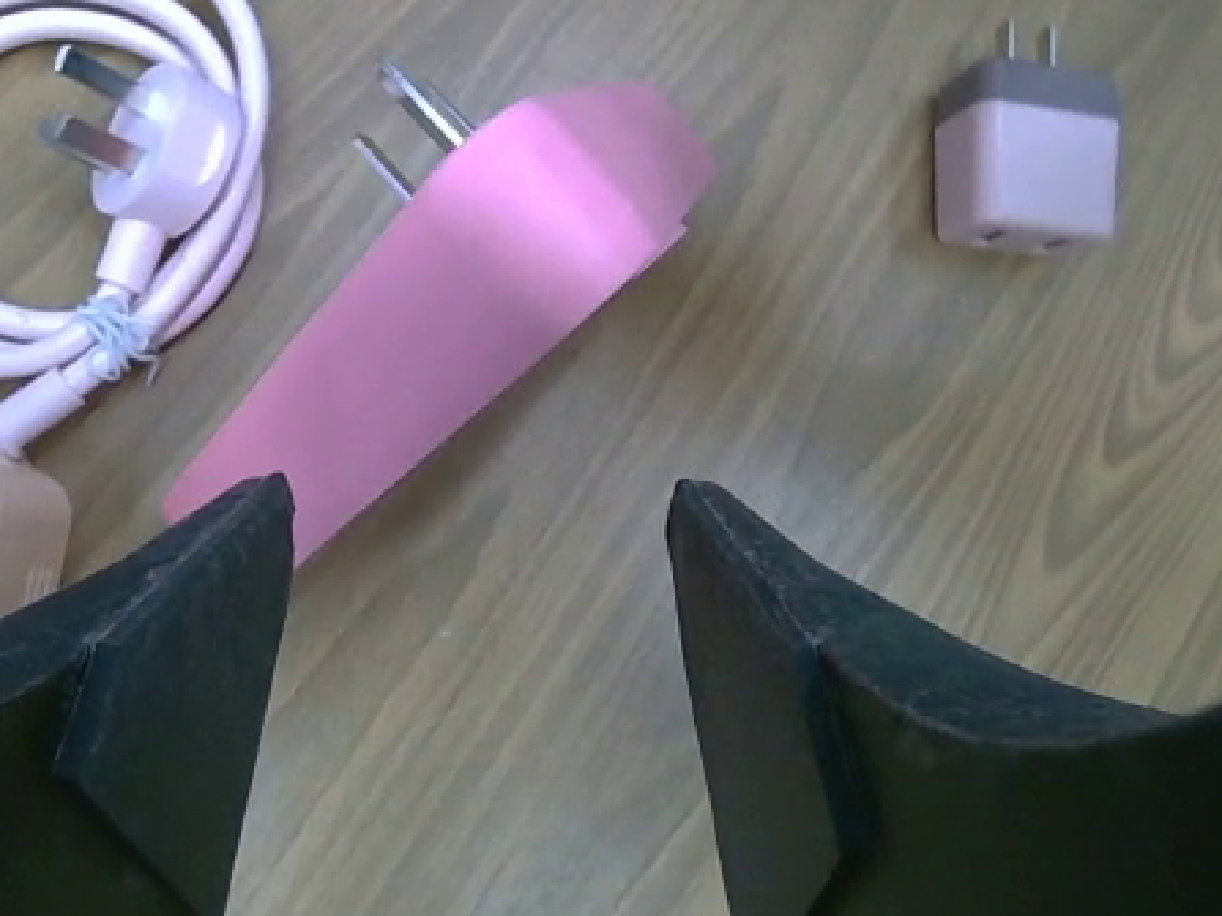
Operator: How about the white adapter at 1026,132, does it exceed 6 centimeters across?
(A) No
(B) Yes
Robot: (A)
Operator: Distance of the white adapter at 1026,132 from the lens?
(A) 26.9 centimeters
(B) 38.6 centimeters
Robot: (A)
